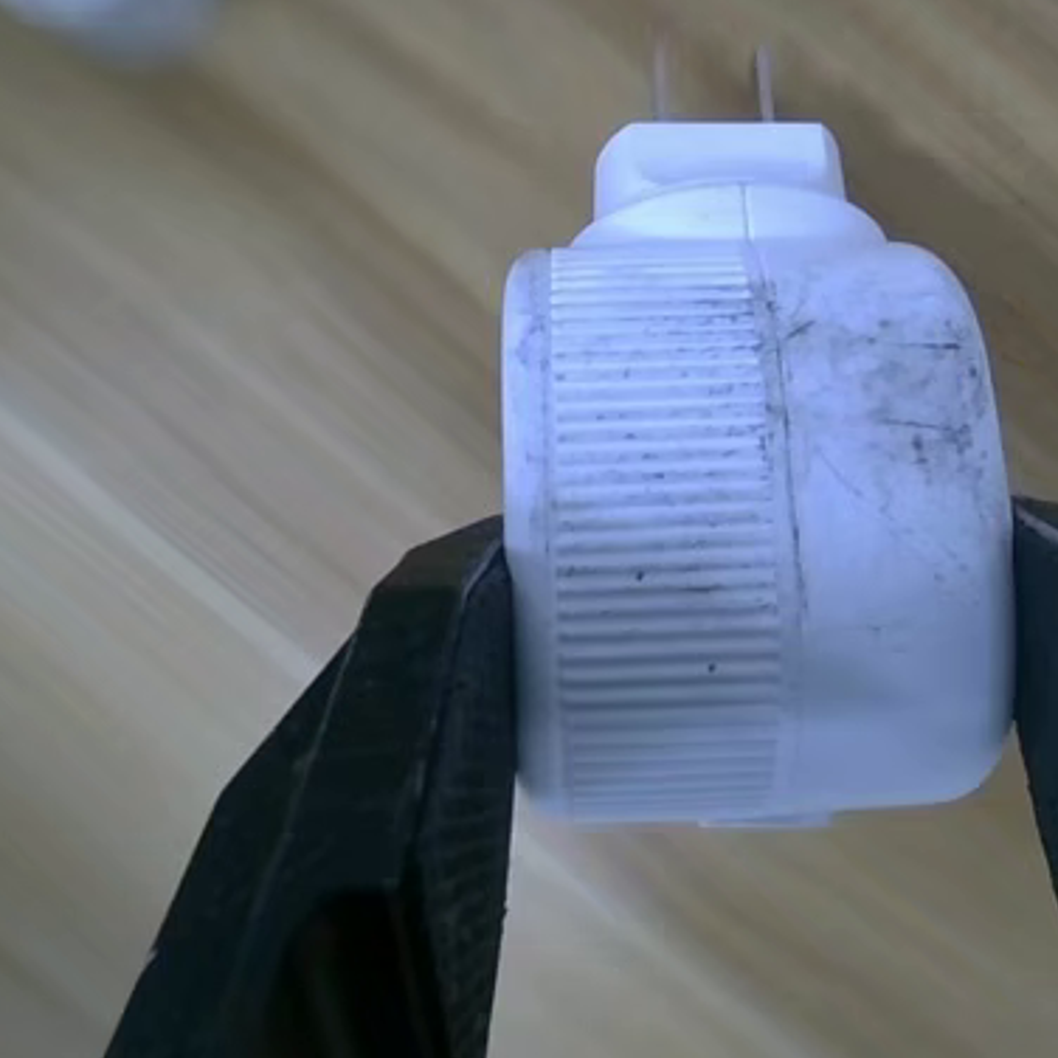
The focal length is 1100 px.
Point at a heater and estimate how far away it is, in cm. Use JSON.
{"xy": [755, 533], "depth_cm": 8.6}
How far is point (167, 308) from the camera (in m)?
0.170
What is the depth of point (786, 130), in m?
0.112
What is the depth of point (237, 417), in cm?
16.9
